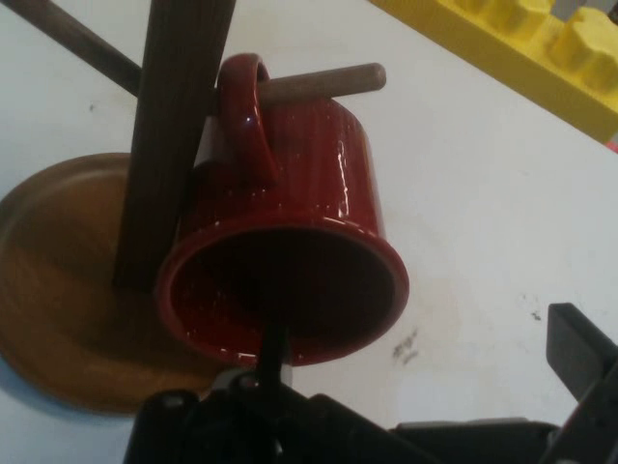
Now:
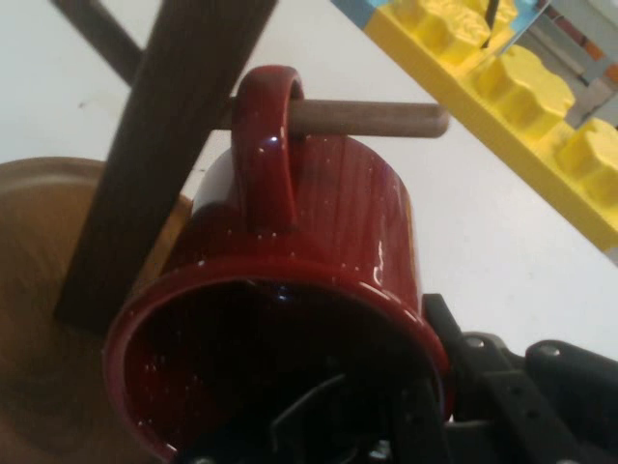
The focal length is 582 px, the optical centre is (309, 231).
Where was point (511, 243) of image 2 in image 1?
[502, 150]
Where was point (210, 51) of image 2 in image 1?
[187, 62]
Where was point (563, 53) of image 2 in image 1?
out of view
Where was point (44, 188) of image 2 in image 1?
[80, 184]
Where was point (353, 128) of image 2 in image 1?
[311, 95]
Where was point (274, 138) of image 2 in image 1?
[251, 117]
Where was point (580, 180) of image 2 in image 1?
[576, 72]
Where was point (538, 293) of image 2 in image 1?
[533, 191]
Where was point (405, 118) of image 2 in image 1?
[349, 80]
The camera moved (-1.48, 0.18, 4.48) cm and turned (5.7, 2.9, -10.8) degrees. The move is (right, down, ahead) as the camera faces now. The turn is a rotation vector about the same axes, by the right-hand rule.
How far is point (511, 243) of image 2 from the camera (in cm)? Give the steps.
Match in image 1: (502, 150)
Lens distortion: small
With the camera's turn undone = (502, 150) rotated by (-5.7, -2.9, 10.8) degrees = (475, 243)
Shift in x = 475 - 511 = -36 px
Pixels from centre = 475 - 309 = 166 px
Depth = (focal length * move right - pixels from centre * move ahead) / shift = (582 * (-1.48) - 166 * 4.48) / (-36) = (-861.36 - 743.68) / (-36) = -1605.04 / (-36) = 44.6 cm
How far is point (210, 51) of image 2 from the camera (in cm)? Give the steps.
Match in image 1: (187, 62)
Lens distortion: small
With the camera's turn undone = (187, 62) rotated by (-5.7, -2.9, 10.8) degrees = (188, 99)
Shift in y = 99 - 51 = 48 px
Pixels from centre = 99 - 231 = -132 px
Depth = (focal length * move down - pixels from centre * move ahead) / shift = (582 * 0.18 - (-132) * 4.48) / 48 = (104.76 - (-591.36)) / 48 = 696.12 / 48 = 14.5 cm
